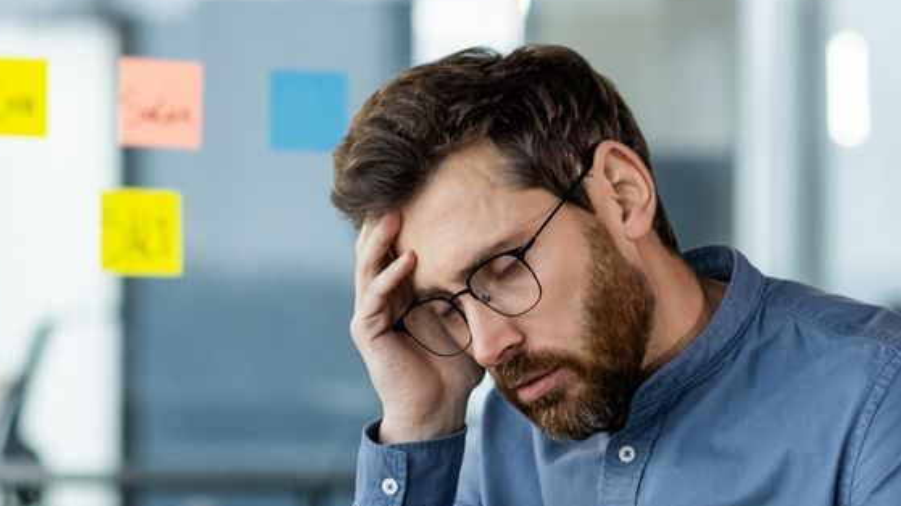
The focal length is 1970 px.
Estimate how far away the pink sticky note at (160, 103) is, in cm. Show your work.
Edge pixels: (160, 58), (160, 149)
Actual size ≈ 15.7 cm
Size in pixels = 149 − 58 = 91 px
Depth = focal length × actual size / size in pixels = 1970 × 15.7 / 91 = 339.9 cm
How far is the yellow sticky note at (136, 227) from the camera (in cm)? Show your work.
Edge pixels: (141, 187), (141, 278)
Actual size ≈ 15.7 cm
Size in pixels = 278 − 187 = 91 px
Depth = focal length × actual size / size in pixels = 1970 × 15.7 / 91 = 339.9 cm
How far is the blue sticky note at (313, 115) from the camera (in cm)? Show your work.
Edge pixels: (308, 69), (308, 152)
Actual size ≈ 14.1 cm
Size in pixels = 152 − 69 = 83 px
Depth = focal length × actual size / size in pixels = 1970 × 14.1 / 83 = 334.7 cm
